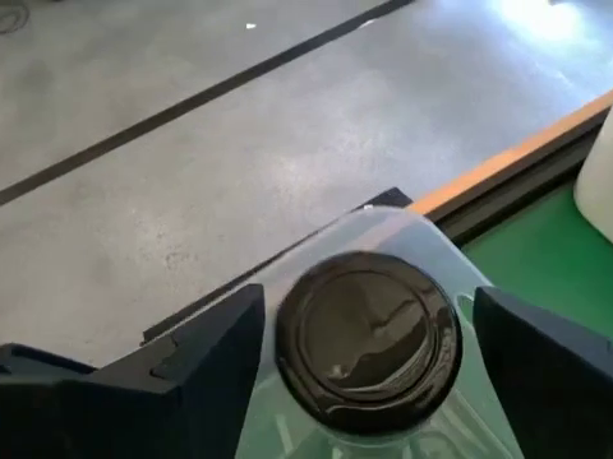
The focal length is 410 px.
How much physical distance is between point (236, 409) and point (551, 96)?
1.73m

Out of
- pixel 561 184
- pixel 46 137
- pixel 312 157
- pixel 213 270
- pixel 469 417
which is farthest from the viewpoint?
pixel 46 137

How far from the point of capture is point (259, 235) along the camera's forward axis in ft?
4.38

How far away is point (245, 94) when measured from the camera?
1.69 meters

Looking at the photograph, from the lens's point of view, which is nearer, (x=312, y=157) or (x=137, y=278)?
(x=137, y=278)

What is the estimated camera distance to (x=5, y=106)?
6.176 ft

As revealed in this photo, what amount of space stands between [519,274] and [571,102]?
61.70 inches

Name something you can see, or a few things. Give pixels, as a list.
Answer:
- black cylinder (365,337)

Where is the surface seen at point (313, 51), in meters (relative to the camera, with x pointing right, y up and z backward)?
(0.031, 0.759, -1.766)

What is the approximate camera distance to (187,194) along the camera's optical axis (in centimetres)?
146.2

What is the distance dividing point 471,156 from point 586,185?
49.87 inches

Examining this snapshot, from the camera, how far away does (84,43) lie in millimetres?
2044

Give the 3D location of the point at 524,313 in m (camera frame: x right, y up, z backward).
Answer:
(0.045, -0.017, -0.084)

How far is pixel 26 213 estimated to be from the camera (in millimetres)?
1532

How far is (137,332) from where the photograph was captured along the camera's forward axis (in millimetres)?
1224

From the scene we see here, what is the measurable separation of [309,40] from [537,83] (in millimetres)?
940

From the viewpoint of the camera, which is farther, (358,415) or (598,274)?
(598,274)

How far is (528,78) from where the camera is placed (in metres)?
1.52
